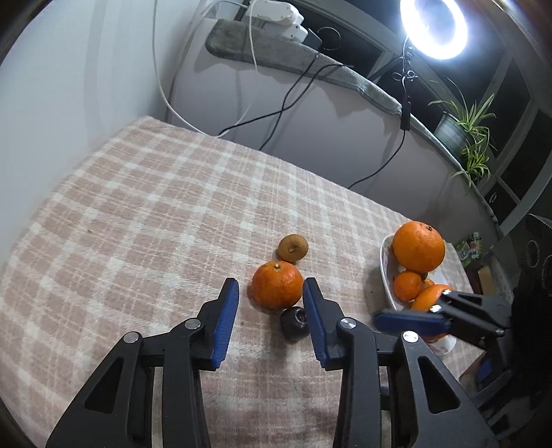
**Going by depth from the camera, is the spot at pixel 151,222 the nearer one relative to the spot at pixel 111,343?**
No.

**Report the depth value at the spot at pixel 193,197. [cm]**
Roughly 20.2 cm from the viewpoint.

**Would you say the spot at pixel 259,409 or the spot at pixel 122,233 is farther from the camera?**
My answer is the spot at pixel 122,233.

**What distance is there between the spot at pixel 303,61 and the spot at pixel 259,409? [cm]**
That's roughly 48.9 cm.

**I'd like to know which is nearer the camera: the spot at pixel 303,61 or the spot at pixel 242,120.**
It looks like the spot at pixel 303,61 is nearer.

